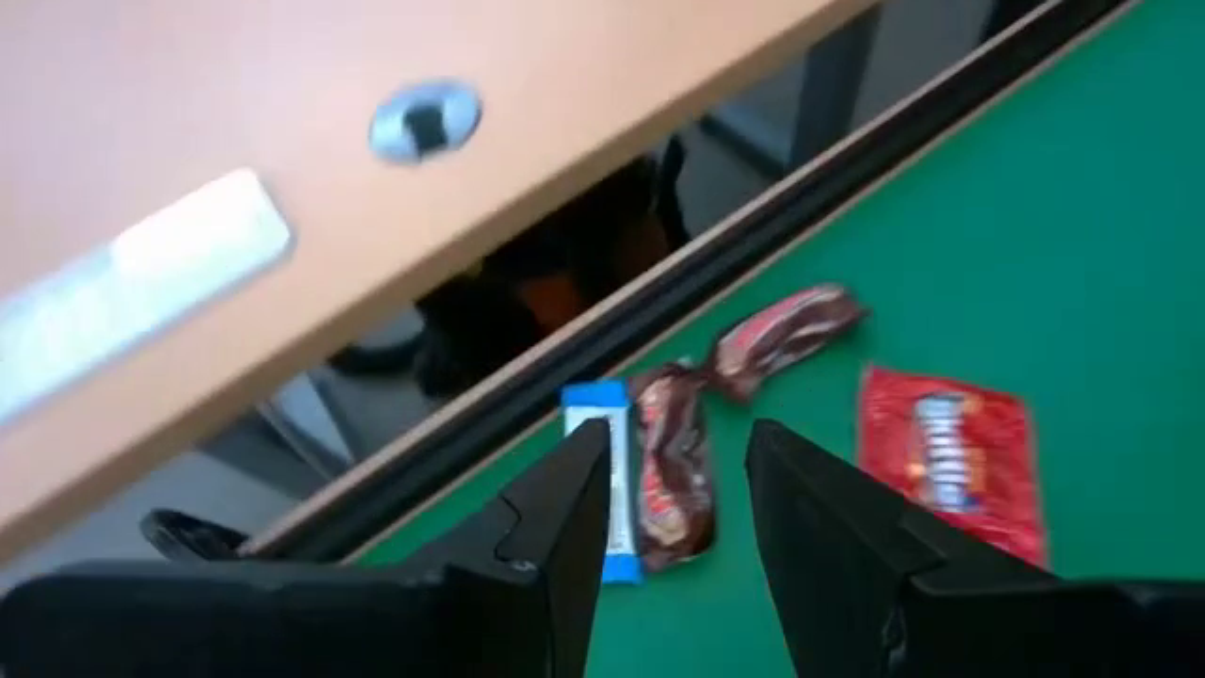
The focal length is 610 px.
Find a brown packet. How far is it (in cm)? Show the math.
Position in the image: (793, 328)
Edges: (712, 383), (844, 289)
Size in pixels = sqrt((844 - 712)**2 + (383 - 289)**2) = 162 px
Real size ~ 7.9 cm
Distance from the camera = focal length * real size / size in pixels = 610 * 7.9 / 162 = 29.7 cm
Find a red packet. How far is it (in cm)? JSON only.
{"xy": [944, 430], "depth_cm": 27.3}
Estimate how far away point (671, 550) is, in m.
0.252
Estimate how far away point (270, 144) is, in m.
0.410
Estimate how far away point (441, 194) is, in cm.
36.7
